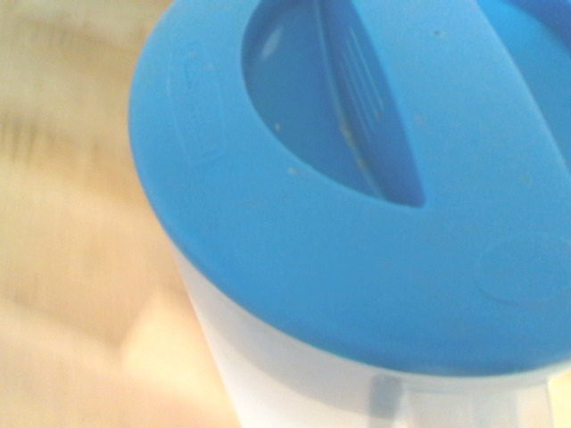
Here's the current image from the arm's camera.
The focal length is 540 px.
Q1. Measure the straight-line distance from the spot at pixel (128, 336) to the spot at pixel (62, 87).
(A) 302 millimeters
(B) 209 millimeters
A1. B

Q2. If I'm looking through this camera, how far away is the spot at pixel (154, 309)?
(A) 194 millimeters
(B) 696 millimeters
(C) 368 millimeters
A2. C

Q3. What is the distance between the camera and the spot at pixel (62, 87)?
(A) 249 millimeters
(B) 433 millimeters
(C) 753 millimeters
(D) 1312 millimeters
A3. B

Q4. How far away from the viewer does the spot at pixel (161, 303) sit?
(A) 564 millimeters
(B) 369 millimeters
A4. B

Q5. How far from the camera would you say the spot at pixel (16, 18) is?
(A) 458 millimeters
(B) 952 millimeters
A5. A

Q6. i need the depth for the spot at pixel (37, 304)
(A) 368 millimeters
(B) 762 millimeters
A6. A

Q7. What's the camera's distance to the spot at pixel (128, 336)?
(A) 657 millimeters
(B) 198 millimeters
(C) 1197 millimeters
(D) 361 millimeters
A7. D

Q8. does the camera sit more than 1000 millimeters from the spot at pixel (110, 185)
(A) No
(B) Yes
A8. A

